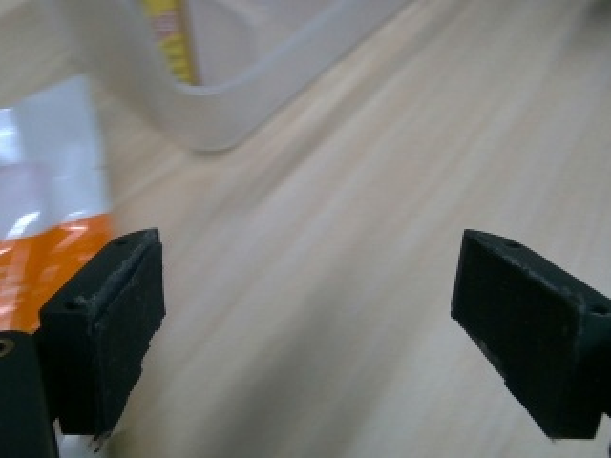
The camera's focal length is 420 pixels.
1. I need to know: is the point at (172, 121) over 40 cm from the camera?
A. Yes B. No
B. No
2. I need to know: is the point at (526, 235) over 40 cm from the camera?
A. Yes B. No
B. No
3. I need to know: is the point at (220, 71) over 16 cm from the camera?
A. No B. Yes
B. Yes
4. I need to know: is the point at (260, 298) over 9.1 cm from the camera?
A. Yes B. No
A. Yes
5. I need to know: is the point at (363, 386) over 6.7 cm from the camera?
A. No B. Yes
B. Yes
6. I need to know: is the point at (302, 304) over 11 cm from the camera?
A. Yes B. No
A. Yes
